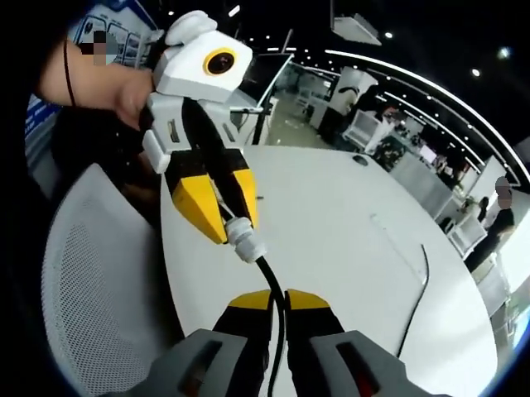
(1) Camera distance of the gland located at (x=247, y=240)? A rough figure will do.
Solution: About 4 inches
